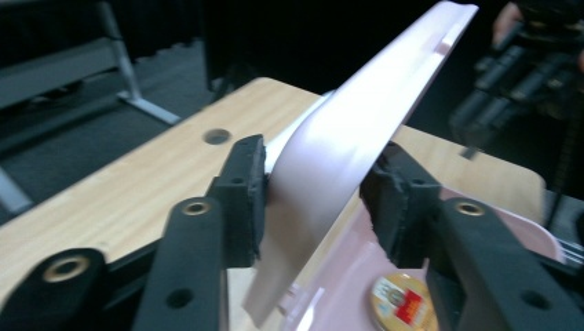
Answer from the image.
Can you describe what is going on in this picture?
A black two-fingered gripper holds a pale pink panel that looks like a lid, tilted above a pink container on a light wooden table. A round, gold-coloured item with a red and white label is inside the container. The background is dark, with part of a hand and some black equipment at the upper right.
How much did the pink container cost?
The photo doesn't show what the container cost, so I can't tell.
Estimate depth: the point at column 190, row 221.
approx. 0.07m
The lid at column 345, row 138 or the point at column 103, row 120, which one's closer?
the lid at column 345, row 138
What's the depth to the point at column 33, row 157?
approx. 1.43m
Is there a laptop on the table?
No, no laptop can be seen on the table.
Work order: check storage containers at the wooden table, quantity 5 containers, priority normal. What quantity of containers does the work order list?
5 containers
